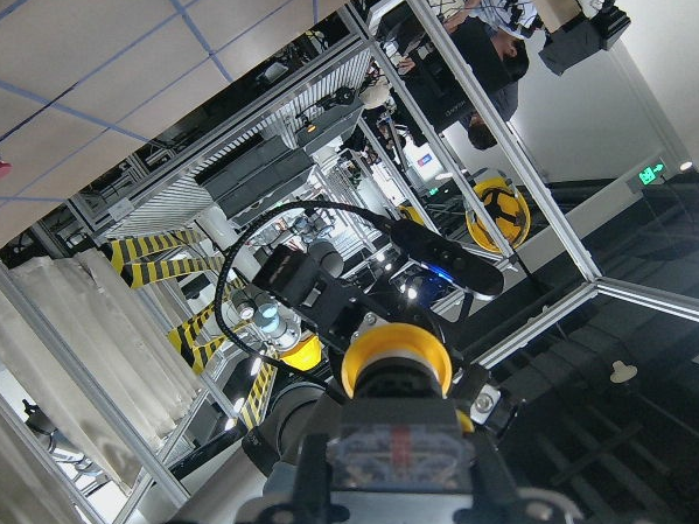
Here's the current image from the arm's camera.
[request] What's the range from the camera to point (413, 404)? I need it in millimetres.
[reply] 139 millimetres
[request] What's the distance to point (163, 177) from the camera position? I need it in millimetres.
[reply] 1849 millimetres
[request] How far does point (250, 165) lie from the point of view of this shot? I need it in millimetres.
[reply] 2094 millimetres
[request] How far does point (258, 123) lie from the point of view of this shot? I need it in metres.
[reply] 1.912 metres
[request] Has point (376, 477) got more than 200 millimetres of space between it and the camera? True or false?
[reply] false
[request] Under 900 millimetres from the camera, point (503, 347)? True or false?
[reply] false
